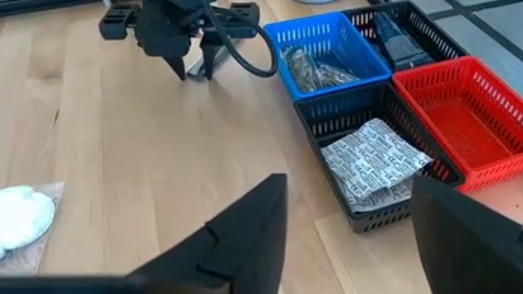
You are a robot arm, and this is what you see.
**Would a gripper nudging the red bin @ (477, 119) straight to the image's closest side edge push it right or left?**
right

**If this photo were printed on thin paper, held up to a light and viewed from the back, on which side would the red bin @ (477, 119) be: left or right?**
left

